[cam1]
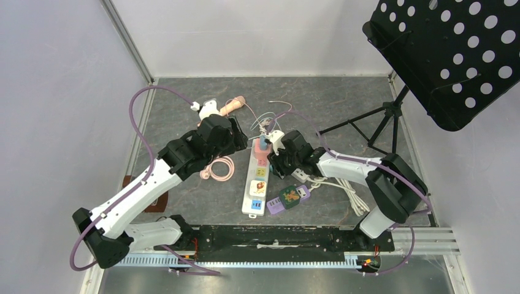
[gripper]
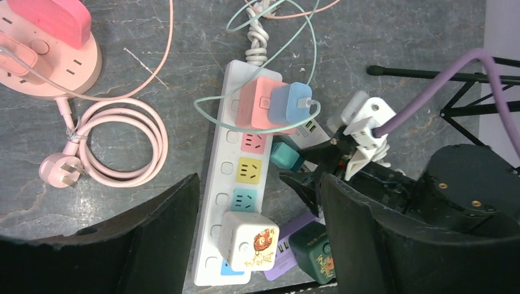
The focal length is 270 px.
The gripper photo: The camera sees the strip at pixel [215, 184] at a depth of 34.5 cm.
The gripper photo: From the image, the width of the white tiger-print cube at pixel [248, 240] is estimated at 7.2 cm.
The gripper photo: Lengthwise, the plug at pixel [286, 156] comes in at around 5.1 cm.
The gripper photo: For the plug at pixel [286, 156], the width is 3.4 cm.
